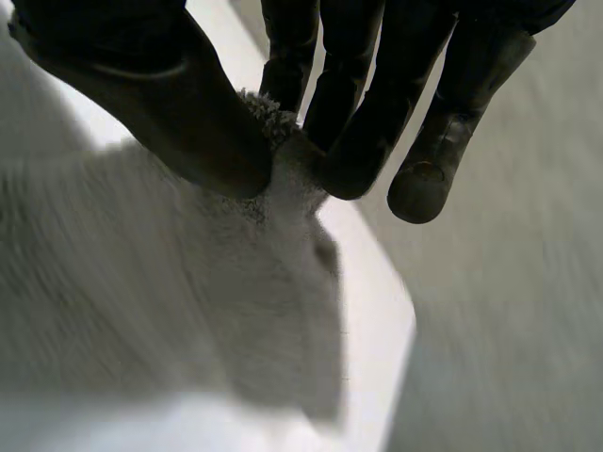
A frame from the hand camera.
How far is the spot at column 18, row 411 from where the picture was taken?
16.4 cm
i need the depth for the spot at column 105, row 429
18.7 cm
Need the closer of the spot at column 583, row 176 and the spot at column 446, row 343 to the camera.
The spot at column 583, row 176
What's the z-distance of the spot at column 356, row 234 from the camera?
57.0 cm
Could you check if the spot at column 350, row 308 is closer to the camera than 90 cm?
Yes
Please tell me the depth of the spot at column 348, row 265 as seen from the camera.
49.4 cm
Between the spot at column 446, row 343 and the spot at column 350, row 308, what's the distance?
28.5 cm
